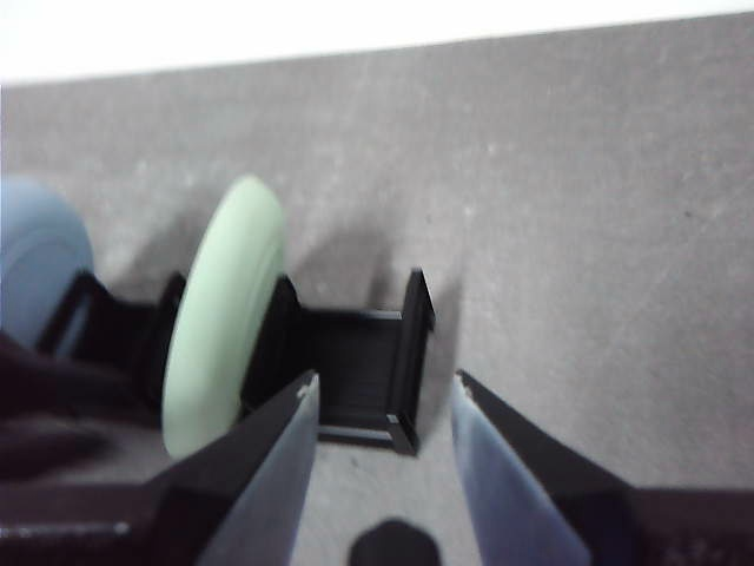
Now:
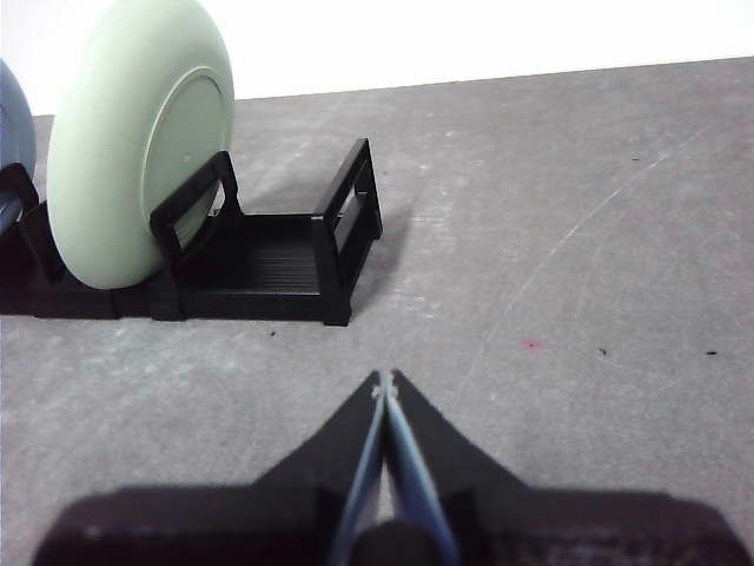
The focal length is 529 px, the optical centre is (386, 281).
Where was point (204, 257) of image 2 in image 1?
[279, 371]
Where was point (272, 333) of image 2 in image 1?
[354, 463]
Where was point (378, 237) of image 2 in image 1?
[432, 331]
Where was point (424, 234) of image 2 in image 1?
[476, 327]
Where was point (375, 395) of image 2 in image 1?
on the gripper
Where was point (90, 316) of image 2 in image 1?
hidden
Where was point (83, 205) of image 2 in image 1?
[194, 440]
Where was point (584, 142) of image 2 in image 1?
[636, 176]
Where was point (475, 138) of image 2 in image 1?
[519, 160]
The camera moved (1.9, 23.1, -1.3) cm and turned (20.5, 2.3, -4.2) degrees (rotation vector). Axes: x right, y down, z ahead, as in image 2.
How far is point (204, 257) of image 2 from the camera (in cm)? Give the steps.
Same point in image 1: (279, 371)
Lens distortion: small
Corrected for the turn = (279, 371) rotated by (-20.5, -2.3, 4.2) degrees = (225, 579)
Shift in y = 579 - 257 = 322 px
Pixels from centre = 579 - 281 = 298 px
Depth = (focal length * move down - pixels from centre * move ahead) / shift = (529 * 23.1 - 298 * (-1.3)) / 322 = (12219.9 - (-387.4)) / 322 = 12607.3 / 322 = 39.2 cm
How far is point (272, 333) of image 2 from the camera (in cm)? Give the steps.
Same point in image 1: (354, 463)
Lens distortion: small
Corrected for the turn = (354, 463) rotated by (-20.5, -2.3, 4.2) degrees = (298, 713)
Shift in y = 713 - 333 = 380 px
Pixels from centre = 713 - 281 = 432 px
Depth = (focal length * move down - pixels from centre * move ahead) / shift = (529 * 23.1 - 432 * (-1.3)) / 380 = (12219.9 - (-561.6)) / 380 = 12781.5 / 380 = 33.6 cm
